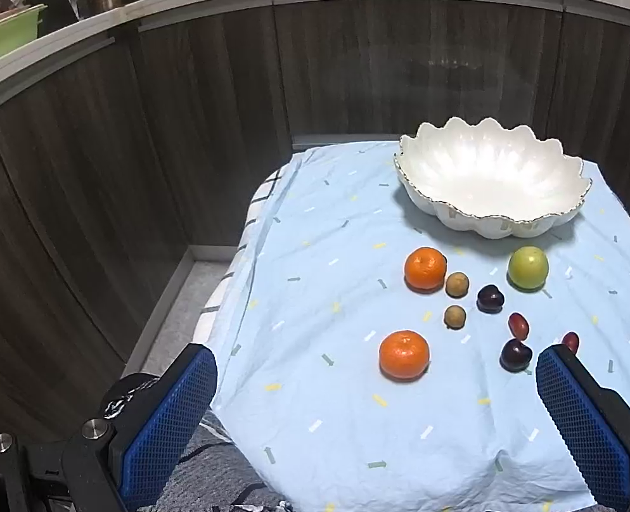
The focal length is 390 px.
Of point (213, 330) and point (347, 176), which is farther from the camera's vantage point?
point (347, 176)

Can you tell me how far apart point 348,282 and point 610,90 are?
2.406ft

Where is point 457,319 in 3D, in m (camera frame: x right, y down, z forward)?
(0.142, 0.065, 0.370)

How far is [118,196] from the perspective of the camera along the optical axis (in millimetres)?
830

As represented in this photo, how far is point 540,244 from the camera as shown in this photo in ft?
1.45

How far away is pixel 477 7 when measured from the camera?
58.9 centimetres

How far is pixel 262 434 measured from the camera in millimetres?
317

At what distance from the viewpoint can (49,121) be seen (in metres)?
0.59

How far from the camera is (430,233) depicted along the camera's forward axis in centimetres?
49.0

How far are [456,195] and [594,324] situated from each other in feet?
0.92

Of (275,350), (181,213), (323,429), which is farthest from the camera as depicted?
(181,213)

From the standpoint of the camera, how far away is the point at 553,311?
365mm

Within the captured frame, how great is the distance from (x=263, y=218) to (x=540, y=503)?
0.48 meters

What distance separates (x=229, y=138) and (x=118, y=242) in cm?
36.6

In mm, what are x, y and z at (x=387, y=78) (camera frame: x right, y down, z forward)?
(141, -366, 734)

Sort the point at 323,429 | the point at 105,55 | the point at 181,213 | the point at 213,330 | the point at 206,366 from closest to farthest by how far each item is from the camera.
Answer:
the point at 206,366 < the point at 323,429 < the point at 213,330 < the point at 105,55 < the point at 181,213

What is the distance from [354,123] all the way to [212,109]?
339mm

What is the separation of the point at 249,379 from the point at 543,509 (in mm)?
297

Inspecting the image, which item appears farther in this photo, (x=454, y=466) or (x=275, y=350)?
(x=275, y=350)

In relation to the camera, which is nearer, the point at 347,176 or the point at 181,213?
the point at 347,176

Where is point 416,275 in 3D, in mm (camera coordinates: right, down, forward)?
(108, 22, 410)

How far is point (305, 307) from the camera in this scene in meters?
0.42

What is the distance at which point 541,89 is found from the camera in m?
0.67
